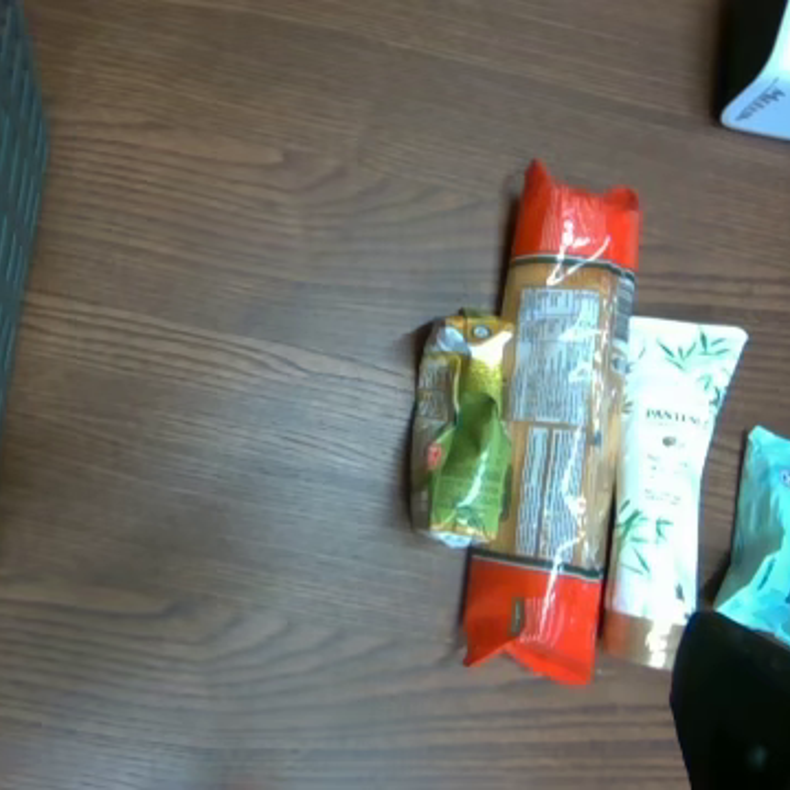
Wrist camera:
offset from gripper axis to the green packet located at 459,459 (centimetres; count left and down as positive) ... -9.2, 12.9
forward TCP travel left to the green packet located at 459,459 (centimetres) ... 26.3
